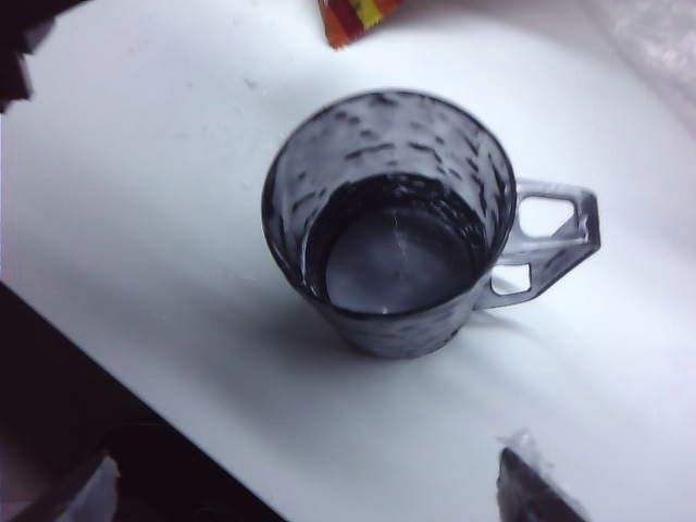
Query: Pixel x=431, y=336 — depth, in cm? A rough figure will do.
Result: approx. 18 cm
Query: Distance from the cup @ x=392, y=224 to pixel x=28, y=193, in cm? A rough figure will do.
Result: approx. 21 cm
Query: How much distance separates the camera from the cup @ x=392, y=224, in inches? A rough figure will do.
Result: approx. 9 in
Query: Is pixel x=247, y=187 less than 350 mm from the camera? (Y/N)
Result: Y
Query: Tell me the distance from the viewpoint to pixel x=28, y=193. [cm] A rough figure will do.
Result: approx. 28 cm
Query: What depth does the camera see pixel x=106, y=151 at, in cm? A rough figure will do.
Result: approx. 29 cm
